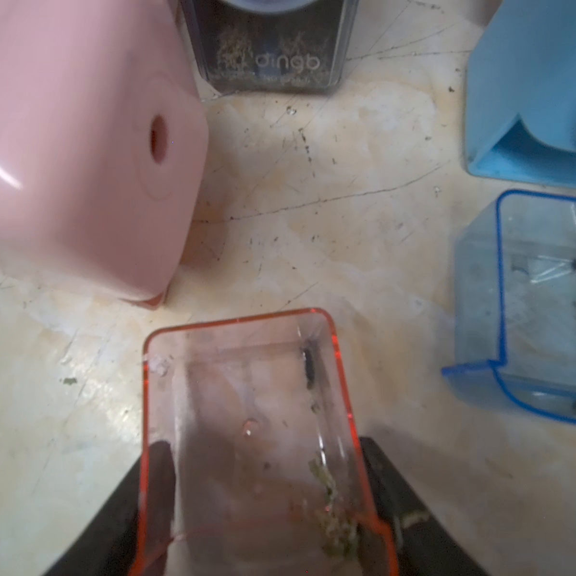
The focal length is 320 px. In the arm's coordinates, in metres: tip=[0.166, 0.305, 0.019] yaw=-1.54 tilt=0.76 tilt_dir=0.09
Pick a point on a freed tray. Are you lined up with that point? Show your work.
Freed tray: at (242, 398)
Where the gripper would land if lowered vertically: (260, 463)
Error right in the image ≈ -0.006 m
Error up in the image ≈ 0.018 m
Image right, in the arm's axes = (cos(yaw), sin(yaw)) = (cos(-1.54), sin(-1.54)) = (0.031, -1.000)
Image up, in the arm's axes = (-sin(yaw), cos(yaw)) = (1.000, 0.031)
Move = error right × image right + error up × image up = -0.006 × (0.031, -1.000) + 0.018 × (1.000, 0.031) = (0.018, 0.007) m
Goal = tip + move = (0.166, 0.305) + (0.018, 0.007) = (0.184, 0.312) m
Length of the move = √(0.018² + 0.007²) = 0.019 m
Lined up (within 0.02 m)? 0.019 < 0.02, so yes
